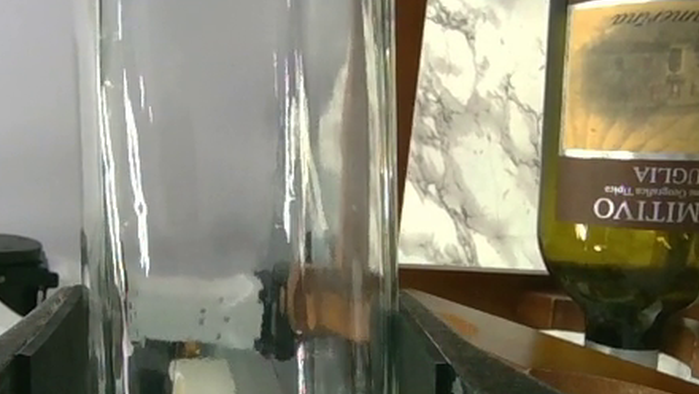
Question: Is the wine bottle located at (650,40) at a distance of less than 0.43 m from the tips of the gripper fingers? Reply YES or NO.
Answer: YES.

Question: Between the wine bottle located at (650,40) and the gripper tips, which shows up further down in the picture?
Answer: The gripper tips.

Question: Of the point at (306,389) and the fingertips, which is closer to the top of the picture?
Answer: The fingertips.

